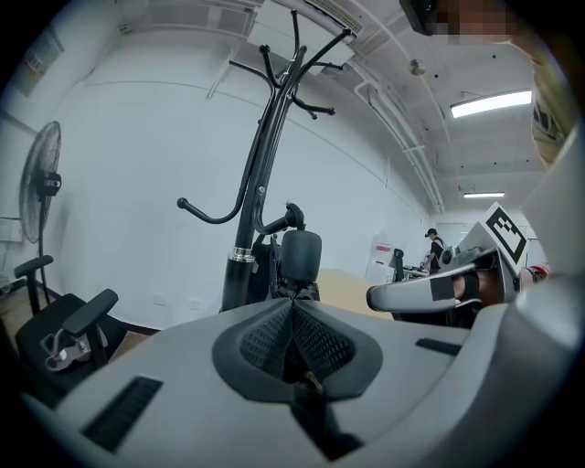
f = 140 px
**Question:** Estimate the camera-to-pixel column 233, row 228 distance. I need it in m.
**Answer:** 1.07 m

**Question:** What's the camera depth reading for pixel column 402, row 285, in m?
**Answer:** 0.10 m

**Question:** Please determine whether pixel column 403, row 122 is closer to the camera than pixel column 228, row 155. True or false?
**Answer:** False

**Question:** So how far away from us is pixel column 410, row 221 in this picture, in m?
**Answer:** 3.10 m

